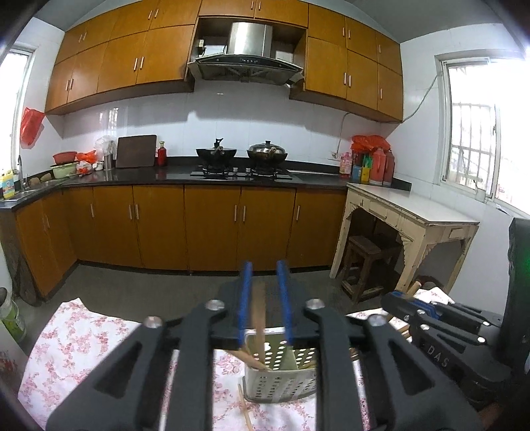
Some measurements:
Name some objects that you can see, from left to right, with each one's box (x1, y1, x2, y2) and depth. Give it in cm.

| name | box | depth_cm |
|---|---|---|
| dark cutting board | [116, 135, 157, 168] | 153.2 |
| red bottle | [157, 141, 167, 167] | 159.4 |
| range hood | [188, 22, 303, 85] | 111.1 |
| gas stove | [190, 166, 292, 181] | 147.4 |
| metal pot with lid | [196, 138, 237, 166] | 137.3 |
| white plastic basket | [243, 327, 317, 403] | 20.1 |
| metal pot with lid | [247, 141, 288, 166] | 146.1 |
| black wok | [247, 150, 288, 167] | 149.2 |
| wooden stool | [341, 235, 401, 304] | 121.9 |
| red plastic bag | [351, 135, 391, 153] | 179.9 |
| red bottle | [369, 148, 386, 185] | 166.9 |
| red bottle | [383, 150, 395, 187] | 170.1 |

